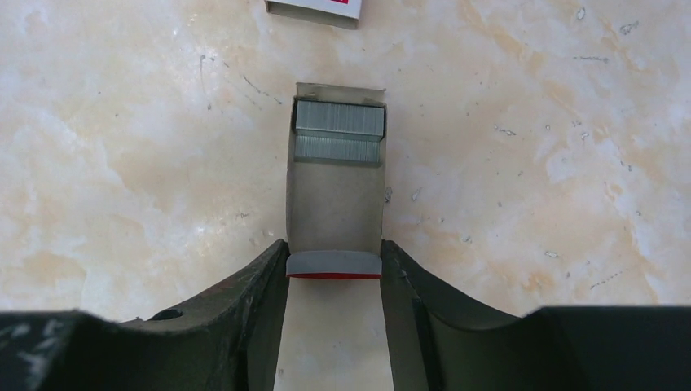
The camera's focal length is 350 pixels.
the point at (x=222, y=170) depth from viewpoint (cm) ... 15
the point at (x=404, y=318) z-depth (cm) ... 9
nearer the camera, the point at (x=399, y=237) or the point at (x=591, y=373) ... point at (x=591, y=373)
range to the point at (x=181, y=270) (cm) ... 15
